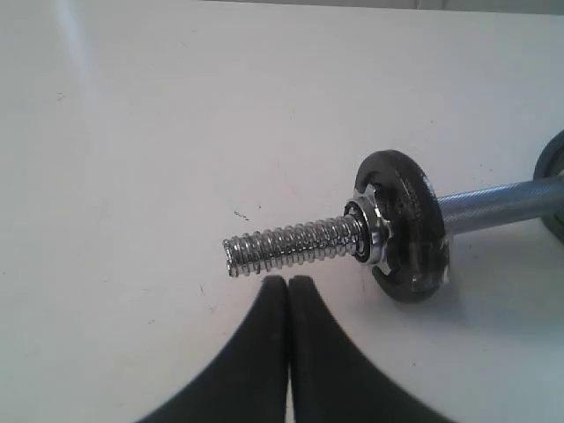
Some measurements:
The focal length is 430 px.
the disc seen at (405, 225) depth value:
21.7 centimeters.
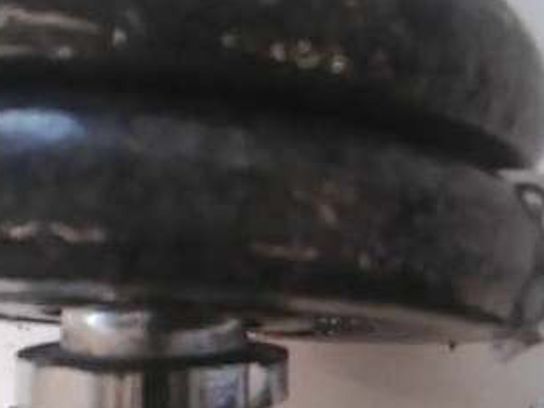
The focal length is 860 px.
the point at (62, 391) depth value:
8.2 centimeters.
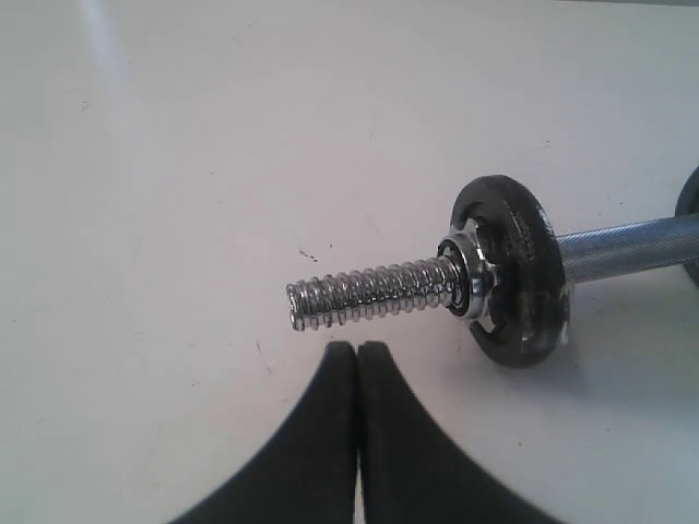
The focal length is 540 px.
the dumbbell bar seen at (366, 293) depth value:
22.4 centimeters.
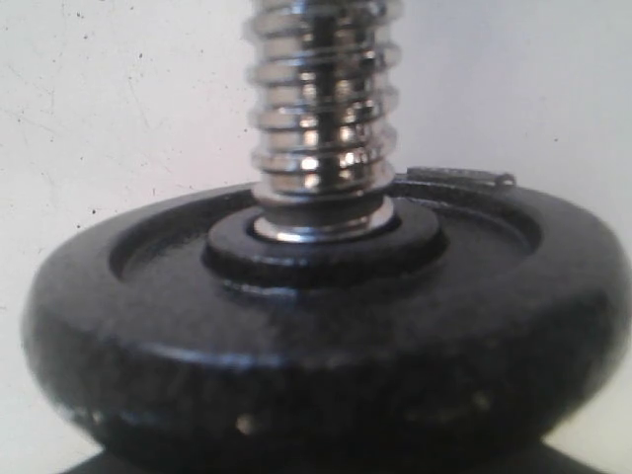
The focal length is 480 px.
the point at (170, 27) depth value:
18.0 centimeters.
